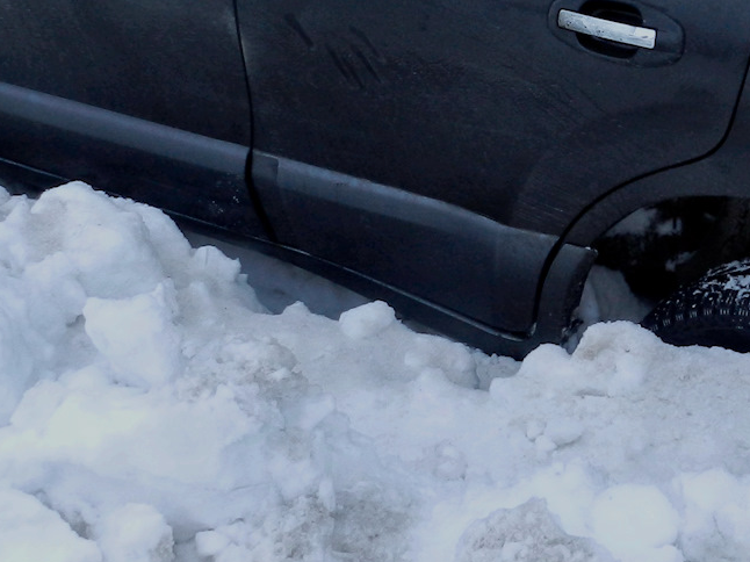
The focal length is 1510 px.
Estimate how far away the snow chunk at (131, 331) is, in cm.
266.4
